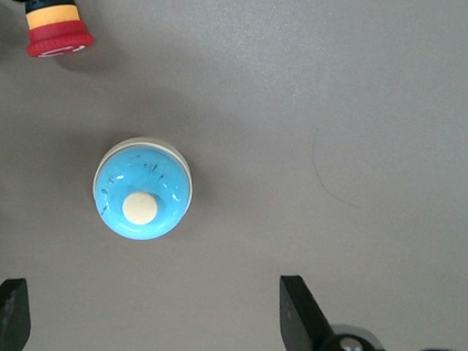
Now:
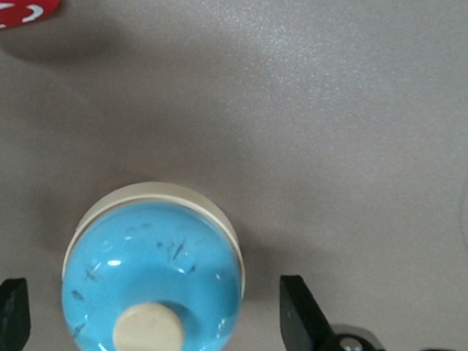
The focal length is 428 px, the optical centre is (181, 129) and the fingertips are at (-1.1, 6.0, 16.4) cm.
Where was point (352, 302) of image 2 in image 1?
[255, 205]
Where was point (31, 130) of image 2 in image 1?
[74, 109]
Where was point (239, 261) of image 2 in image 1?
[188, 176]
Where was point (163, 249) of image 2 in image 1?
[147, 167]
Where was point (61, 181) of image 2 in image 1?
[92, 136]
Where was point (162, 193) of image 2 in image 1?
[146, 141]
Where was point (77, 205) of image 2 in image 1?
[102, 149]
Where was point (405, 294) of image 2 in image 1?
[285, 200]
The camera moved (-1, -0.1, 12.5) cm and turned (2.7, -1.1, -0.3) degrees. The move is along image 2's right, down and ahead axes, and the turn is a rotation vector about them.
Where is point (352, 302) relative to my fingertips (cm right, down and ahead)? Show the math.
Same point in image 1: (255, 205)
Lens distortion: small
With the camera's turn undone = (255, 205) rotated by (-2.7, 1.1, 0.3) degrees = (264, 227)
Parallax in x = 264 - 352 = -88 px
Pixels from centre = 264 - 181 = 83 px
Depth = (focal length · move right - pixels from centre · move ahead) / parallax = (428 · (-1) - 83 · 12.5) / (-88) = (-428 - 1037.5) / (-88) = -1465.5 / (-88) = 16.7 cm
Right of the camera = (x - centre x) · depth / focal length = (352 - 181) · 16.7 / 428 = 6.7 cm
Down from the camera = (y - centre y) · depth / focal length = (302 - 129) · 16.7 / 428 = 6.8 cm
Offset = (right, down, depth) - fingertips = (6.7, 6.8, 16.7) - (-1.1, 6.0, 16.4) = (7.8, 0.8, 0.3) cm
Between the fingers? no
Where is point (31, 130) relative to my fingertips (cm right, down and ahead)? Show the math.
Same point in image 1: (74, 109)
Lens distortion: small
With the camera's turn undone = (74, 109) rotated by (-2.7, 1.1, 0.3) degrees = (83, 129)
Parallax in x = 83 - 31 = 52 px
Pixels from centre = 83 - 181 = -98 px
Depth = (focal length · move right - pixels from centre · move ahead) / parallax = (428 · (-1) - (-98) · 12.5) / 52 = (-428 - (-1225)) / 52 = 797 / 52 = 15.3 cm
Right of the camera = (x - centre x) · depth / focal length = (31 - 181) · 15.3 / 428 = -5.4 cm
Down from the camera = (y - centre y) · depth / focal length = (130 - 129) · 15.3 / 428 = 0.0 cm
Offset = (right, down, depth) - fingertips = (-5.4, 0.0, 15.3) - (-1.1, 6.0, 16.4) = (-4.3, -6.0, -1.1) cm
Between the fingers? no
